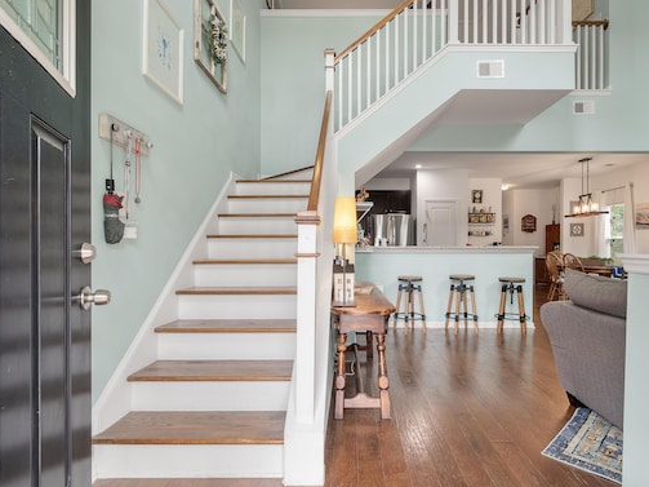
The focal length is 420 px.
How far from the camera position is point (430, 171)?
908 centimetres

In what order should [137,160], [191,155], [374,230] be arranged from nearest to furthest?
1. [137,160]
2. [191,155]
3. [374,230]

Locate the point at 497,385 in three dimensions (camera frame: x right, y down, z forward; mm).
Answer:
(1435, 1175, 3392)

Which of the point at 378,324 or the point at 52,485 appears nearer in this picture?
the point at 52,485

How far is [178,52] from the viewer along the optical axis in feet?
10.3

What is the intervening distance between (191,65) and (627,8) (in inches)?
225

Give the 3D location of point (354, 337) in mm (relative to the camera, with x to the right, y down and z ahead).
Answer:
(346, 1070, 4779)

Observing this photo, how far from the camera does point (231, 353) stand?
265 cm

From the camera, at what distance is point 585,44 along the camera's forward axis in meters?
5.46

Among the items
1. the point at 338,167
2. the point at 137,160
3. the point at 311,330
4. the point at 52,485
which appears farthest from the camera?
the point at 338,167

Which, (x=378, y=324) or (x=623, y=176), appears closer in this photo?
(x=378, y=324)

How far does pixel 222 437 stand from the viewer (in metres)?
2.08

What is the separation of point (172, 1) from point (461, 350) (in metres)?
4.14

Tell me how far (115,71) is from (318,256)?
1492mm

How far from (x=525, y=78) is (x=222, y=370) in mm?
4110

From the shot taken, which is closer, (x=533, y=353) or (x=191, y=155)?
(x=191, y=155)

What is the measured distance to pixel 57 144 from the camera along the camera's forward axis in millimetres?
924

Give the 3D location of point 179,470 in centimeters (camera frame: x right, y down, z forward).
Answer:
(-70, 111, 210)

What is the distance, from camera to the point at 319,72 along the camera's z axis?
6.02 meters

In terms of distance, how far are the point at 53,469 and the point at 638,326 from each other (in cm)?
200

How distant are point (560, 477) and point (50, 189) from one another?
241 cm

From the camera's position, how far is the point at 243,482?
6.76 ft

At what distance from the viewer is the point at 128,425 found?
7.29ft
